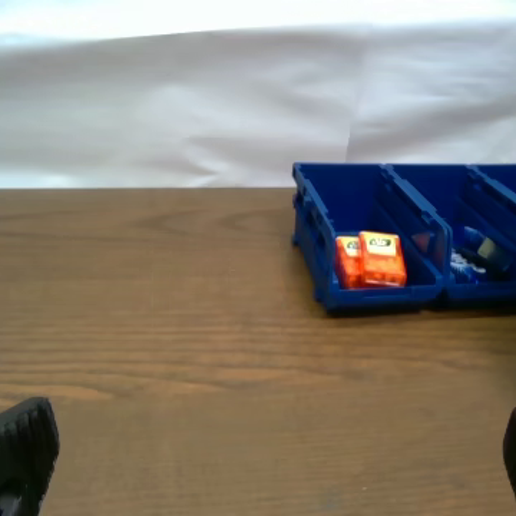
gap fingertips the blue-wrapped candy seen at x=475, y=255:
416 mm
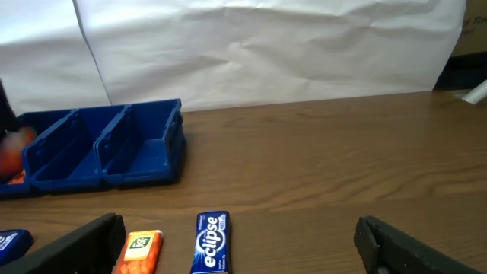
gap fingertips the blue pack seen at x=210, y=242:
180 mm
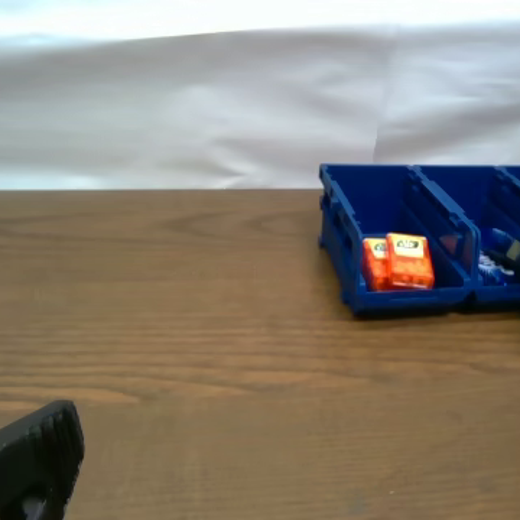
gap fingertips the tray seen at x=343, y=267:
326 mm
